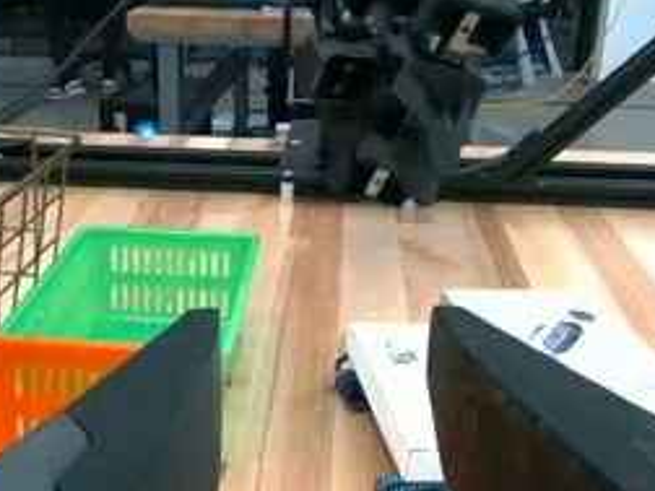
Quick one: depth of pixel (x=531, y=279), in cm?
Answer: 61
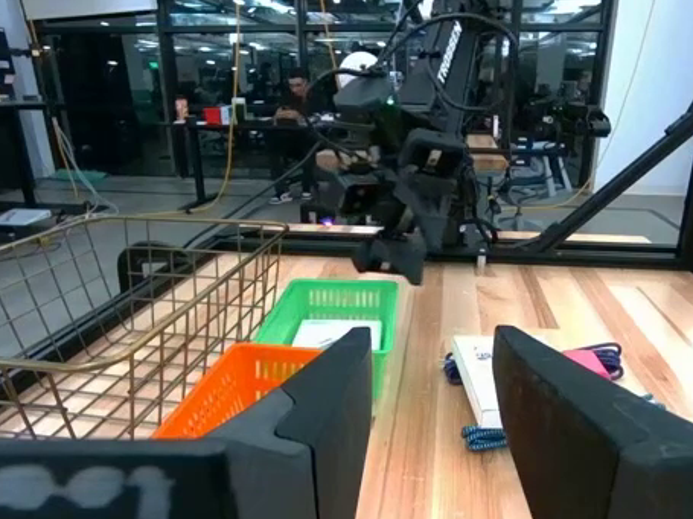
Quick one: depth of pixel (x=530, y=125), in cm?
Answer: 238
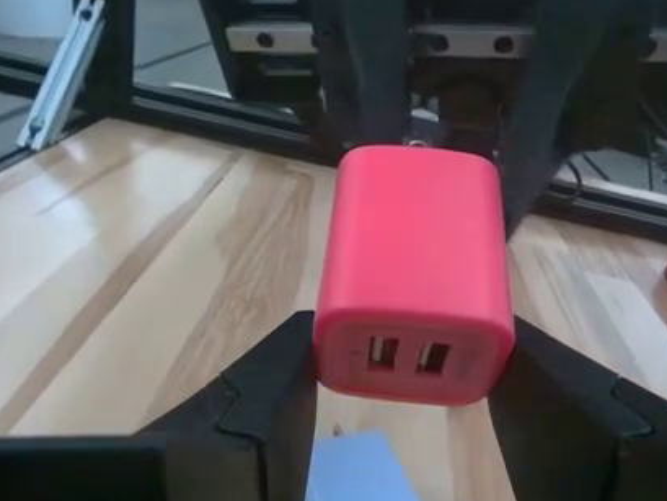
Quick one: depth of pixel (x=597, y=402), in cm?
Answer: 7
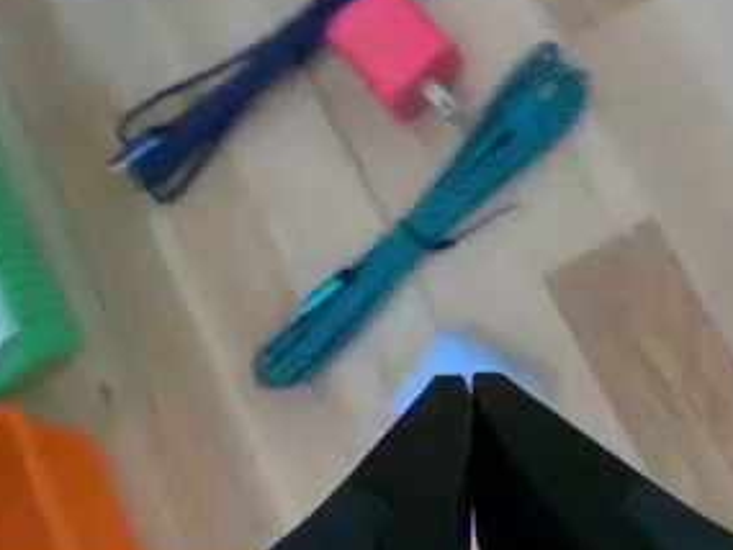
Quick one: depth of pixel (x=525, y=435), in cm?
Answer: 8
